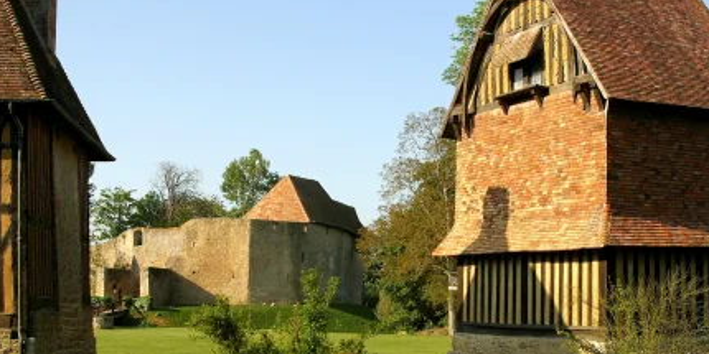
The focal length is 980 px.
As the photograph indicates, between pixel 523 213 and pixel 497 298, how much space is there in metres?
1.72

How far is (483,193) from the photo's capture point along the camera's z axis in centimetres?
1917

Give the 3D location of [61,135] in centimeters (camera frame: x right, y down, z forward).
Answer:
(-451, -64, 1549)

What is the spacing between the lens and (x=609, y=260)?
16.0 meters

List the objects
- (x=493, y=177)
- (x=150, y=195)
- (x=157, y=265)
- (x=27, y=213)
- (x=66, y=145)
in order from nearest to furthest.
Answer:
(x=27, y=213), (x=66, y=145), (x=493, y=177), (x=157, y=265), (x=150, y=195)

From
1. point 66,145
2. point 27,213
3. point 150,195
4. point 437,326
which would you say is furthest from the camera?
point 150,195

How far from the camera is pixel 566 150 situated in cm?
1713

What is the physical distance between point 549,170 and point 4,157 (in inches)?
360

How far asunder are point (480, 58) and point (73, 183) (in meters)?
8.33

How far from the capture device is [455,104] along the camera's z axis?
20.3 m

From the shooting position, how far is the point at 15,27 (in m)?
14.1

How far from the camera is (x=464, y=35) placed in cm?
3369

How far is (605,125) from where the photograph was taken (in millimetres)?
16271

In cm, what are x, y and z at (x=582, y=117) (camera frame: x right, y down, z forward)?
(397, -103, 1684)

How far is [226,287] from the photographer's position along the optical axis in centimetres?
4229

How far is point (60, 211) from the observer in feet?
50.3

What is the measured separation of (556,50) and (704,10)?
189 inches

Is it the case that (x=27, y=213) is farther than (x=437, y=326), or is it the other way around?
(x=437, y=326)

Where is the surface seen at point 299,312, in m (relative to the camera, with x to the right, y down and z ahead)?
(-0.59, 1.46, 10.61)

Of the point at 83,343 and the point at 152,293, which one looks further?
the point at 152,293

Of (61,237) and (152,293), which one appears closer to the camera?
(61,237)

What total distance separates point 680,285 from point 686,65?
14.9 ft

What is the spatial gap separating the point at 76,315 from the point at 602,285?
853cm
